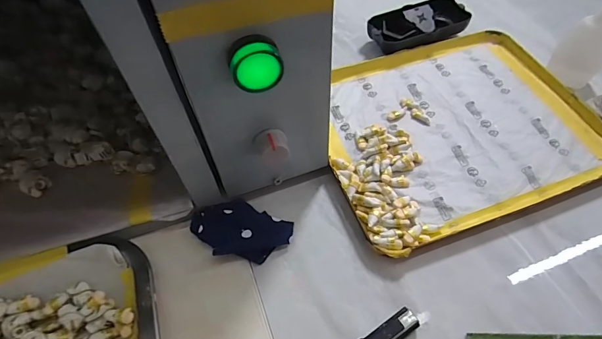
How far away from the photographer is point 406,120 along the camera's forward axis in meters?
0.35

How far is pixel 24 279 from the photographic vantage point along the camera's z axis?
269 millimetres

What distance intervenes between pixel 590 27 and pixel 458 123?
14.3cm

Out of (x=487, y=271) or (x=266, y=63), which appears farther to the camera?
(x=487, y=271)

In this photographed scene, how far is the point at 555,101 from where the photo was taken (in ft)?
1.15

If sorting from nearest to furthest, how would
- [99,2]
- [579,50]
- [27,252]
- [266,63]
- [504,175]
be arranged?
1. [99,2]
2. [266,63]
3. [27,252]
4. [504,175]
5. [579,50]

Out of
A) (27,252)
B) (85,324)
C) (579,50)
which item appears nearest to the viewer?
(85,324)

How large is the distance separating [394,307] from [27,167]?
1.000 feet

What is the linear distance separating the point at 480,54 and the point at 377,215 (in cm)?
23.6

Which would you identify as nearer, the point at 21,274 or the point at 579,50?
the point at 21,274

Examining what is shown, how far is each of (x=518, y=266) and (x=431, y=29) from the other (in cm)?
25.8

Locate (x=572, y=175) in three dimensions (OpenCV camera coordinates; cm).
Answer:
(23.0, 0.5, 30.9)

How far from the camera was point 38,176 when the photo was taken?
30.4 centimetres

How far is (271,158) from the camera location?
25.4 cm

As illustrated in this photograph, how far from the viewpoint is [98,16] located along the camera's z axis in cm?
16.4

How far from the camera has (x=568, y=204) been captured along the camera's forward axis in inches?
11.34

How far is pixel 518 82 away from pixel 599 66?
0.07 metres

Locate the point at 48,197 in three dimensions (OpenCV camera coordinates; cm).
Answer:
(-19.8, 2.2, 30.5)

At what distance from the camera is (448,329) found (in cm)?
25.0

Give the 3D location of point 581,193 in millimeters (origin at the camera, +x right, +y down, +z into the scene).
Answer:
(226, 19, 293)

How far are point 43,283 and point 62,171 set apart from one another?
0.304ft

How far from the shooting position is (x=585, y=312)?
25.0 centimetres
